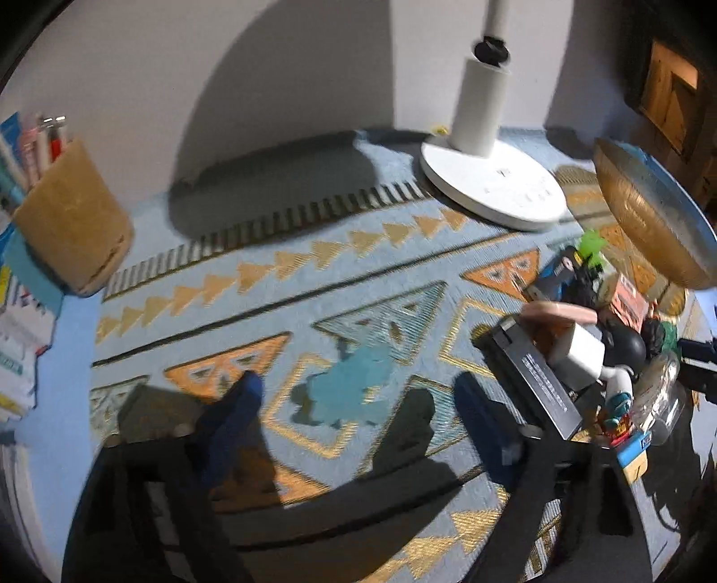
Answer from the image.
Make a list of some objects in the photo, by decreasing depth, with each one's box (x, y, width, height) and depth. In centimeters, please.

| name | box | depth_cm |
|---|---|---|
| white lamp | [421, 0, 145, 231] | 20.9 |
| teal puzzle-shaped object | [307, 342, 86, 83] | 13.2 |
| pink oval object | [520, 300, 77, 25] | 12.4 |
| black rectangular box | [486, 318, 96, 122] | 12.3 |
| white cube | [548, 324, 57, 67] | 11.1 |

